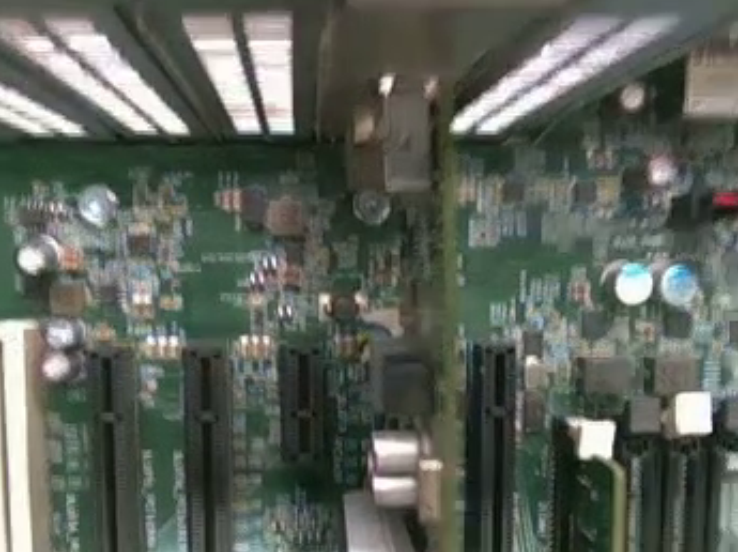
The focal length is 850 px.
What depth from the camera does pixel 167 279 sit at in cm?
18.0

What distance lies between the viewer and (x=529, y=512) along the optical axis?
0.188m

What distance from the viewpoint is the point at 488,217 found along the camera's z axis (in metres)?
0.186

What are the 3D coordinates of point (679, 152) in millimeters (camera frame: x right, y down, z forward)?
(67, -27, 187)

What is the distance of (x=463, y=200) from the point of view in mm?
185

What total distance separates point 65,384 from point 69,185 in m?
0.043

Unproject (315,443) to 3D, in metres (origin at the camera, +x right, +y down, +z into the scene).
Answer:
(-0.012, 0.036, 0.180)

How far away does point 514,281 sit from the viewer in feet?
0.611

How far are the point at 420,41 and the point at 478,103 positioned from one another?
4.4cm

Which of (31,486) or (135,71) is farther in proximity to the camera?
(31,486)

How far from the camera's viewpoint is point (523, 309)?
186 millimetres

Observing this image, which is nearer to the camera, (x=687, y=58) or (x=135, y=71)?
(x=135, y=71)

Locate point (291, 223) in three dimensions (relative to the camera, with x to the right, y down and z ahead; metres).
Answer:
(-0.017, -0.011, 0.182)

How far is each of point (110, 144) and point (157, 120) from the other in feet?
0.105

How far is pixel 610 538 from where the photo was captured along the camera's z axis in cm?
16.0

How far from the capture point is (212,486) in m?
0.181

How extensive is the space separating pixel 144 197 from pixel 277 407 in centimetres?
5.3

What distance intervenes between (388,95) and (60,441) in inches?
4.26

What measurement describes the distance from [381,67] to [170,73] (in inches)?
1.11

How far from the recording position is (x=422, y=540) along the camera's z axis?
5.22 inches

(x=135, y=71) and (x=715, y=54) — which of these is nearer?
(x=135, y=71)
